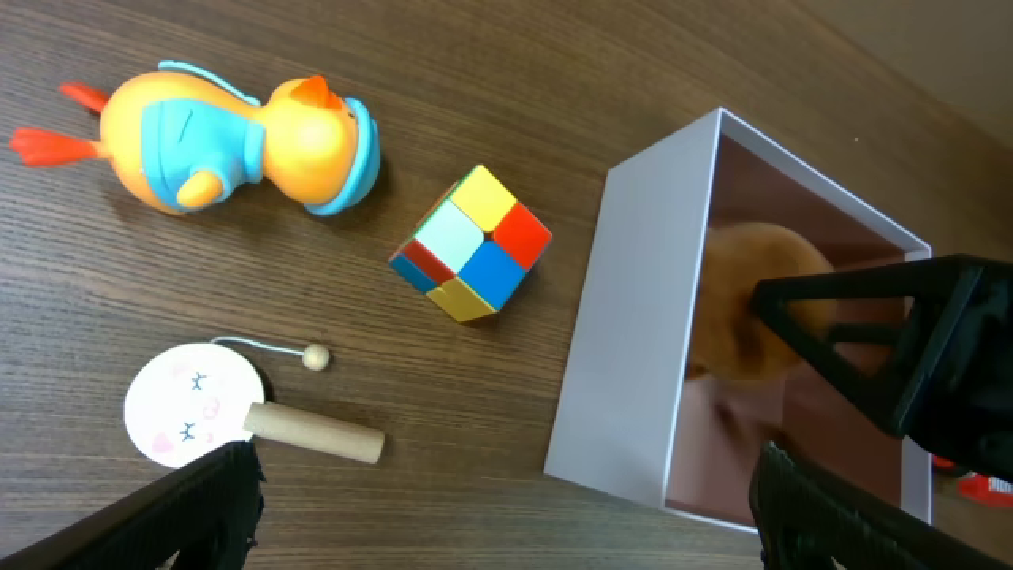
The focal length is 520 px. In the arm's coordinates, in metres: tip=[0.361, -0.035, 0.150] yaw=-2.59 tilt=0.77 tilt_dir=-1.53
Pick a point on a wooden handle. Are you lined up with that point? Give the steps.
Wooden handle: at (282, 425)
Spot straight below the gripper: (358, 420)
Offset right in the picture ~ -0.032 m
Offset up in the picture ~ -0.002 m
Picture right, in the arm's axes = (cos(yaw), sin(yaw)) = (cos(-2.59), sin(-2.59)) = (-0.852, -0.524)
Picture up, in the arm's axes = (-sin(yaw), cos(yaw)) = (0.524, -0.852)
Move = offset right * picture right + offset up * picture up = -0.032 * (-0.852, -0.524) + (-0.002) * (0.524, -0.852) = (0.026, 0.018) m
New position = tip + move = (0.361, -0.035) + (0.026, 0.018) = (0.387, -0.017) m
Distance to move = sqrt(0.026**2 + 0.018**2) = 0.032 m
Lined up (within 0.02 m)? 0.032 >= 0.02, so no
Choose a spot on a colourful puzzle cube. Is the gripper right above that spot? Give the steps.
Colourful puzzle cube: at (472, 250)
Spot straight below the gripper: (358, 420)
Offset right in the picture ~ 0.039 m
Offset up in the picture ~ 0.075 m
Picture right, in the arm's axes = (cos(yaw), sin(yaw)) = (cos(-2.59), sin(-2.59)) = (-0.852, -0.524)
Picture up, in the arm's axes = (-sin(yaw), cos(yaw)) = (0.524, -0.852)
Move = offset right * picture right + offset up * picture up = 0.039 * (-0.852, -0.524) + 0.075 * (0.524, -0.852) = (0.006, -0.084) m
New position = tip + move = (0.361, -0.035) + (0.006, -0.084) = (0.367, -0.119) m
Distance to move = sqrt(0.006**2 + (-0.084)**2) = 0.084 m
Lined up (within 0.02 m)? 0.084 >= 0.02, so no
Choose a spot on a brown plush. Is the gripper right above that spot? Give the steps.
Brown plush: at (754, 252)
Spot straight below the gripper: (358, 420)
Offset right in the picture ~ 0.190 m
Offset up in the picture ~ 0.087 m
Picture right, in the arm's axes = (cos(yaw), sin(yaw)) = (cos(-2.59), sin(-2.59)) = (-0.852, -0.524)
Picture up, in the arm's axes = (-sin(yaw), cos(yaw)) = (0.524, -0.852)
Move = offset right * picture right + offset up * picture up = 0.190 * (-0.852, -0.524) + 0.087 * (0.524, -0.852) = (-0.116, -0.174) m
New position = tip + move = (0.361, -0.035) + (-0.116, -0.174) = (0.245, -0.209) m
Distance to move = sqrt((-0.116)**2 + (-0.174)**2) = 0.209 m
Lined up (within 0.02 m)? 0.209 >= 0.02, so no
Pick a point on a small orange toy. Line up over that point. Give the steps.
Small orange toy: at (192, 141)
Spot straight below the gripper: (358, 420)
Offset right in the picture ~ -0.073 m
Offset up in the picture ~ 0.101 m
Picture right, in the arm's axes = (cos(yaw), sin(yaw)) = (cos(-2.59), sin(-2.59)) = (-0.852, -0.524)
Picture up, in the arm's axes = (-sin(yaw), cos(yaw)) = (0.524, -0.852)
Move = offset right * picture right + offset up * picture up = -0.073 * (-0.852, -0.524) + 0.101 * (0.524, -0.852) = (0.115, -0.048) m
New position = tip + move = (0.361, -0.035) + (0.115, -0.048) = (0.476, -0.083) m
Distance to move = sqrt(0.115**2 + (-0.048)**2) = 0.125 m
Already lined up (within 0.02 m)? 0.125 >= 0.02, so no
